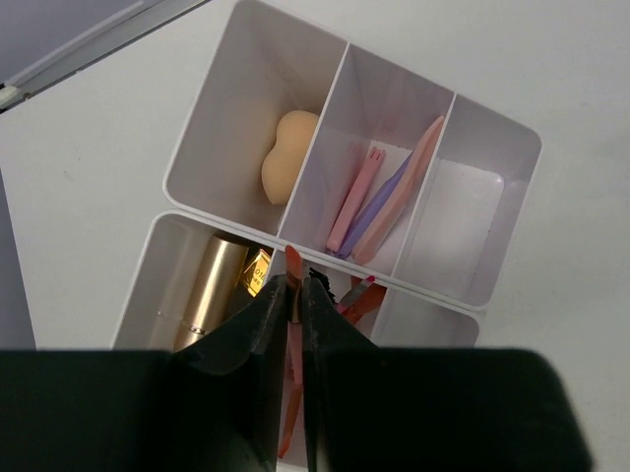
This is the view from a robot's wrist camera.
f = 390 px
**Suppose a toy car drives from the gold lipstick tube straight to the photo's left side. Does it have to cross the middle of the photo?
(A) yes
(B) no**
(B)

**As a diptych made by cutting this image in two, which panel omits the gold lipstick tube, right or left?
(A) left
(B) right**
(B)

